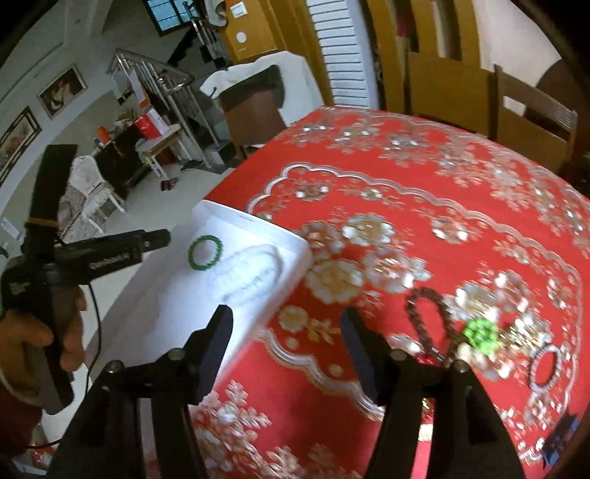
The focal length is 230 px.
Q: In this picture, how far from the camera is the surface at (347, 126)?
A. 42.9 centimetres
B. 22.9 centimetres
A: A
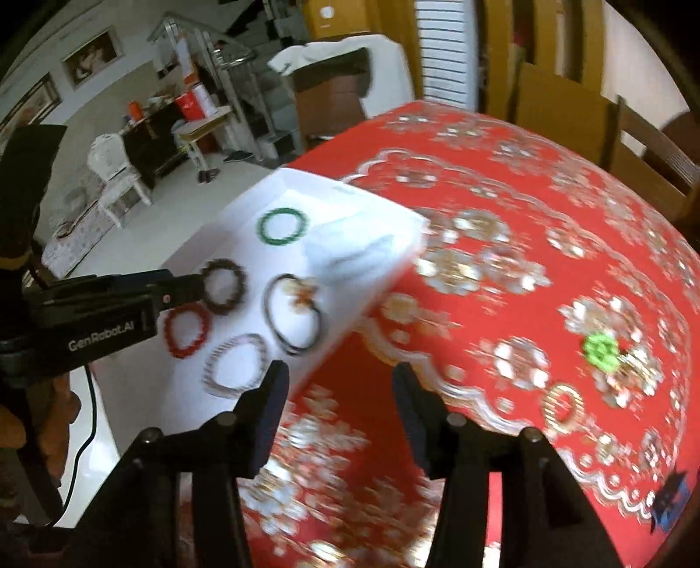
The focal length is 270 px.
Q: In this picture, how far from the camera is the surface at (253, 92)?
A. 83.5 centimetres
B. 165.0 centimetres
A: B
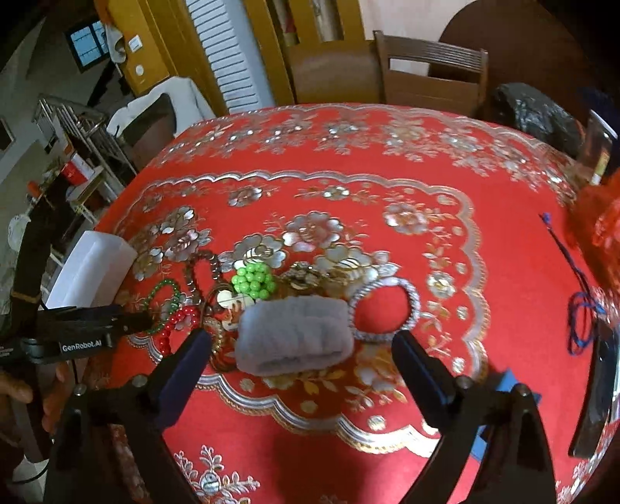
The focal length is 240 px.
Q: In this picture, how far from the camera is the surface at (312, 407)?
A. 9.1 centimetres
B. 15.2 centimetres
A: B
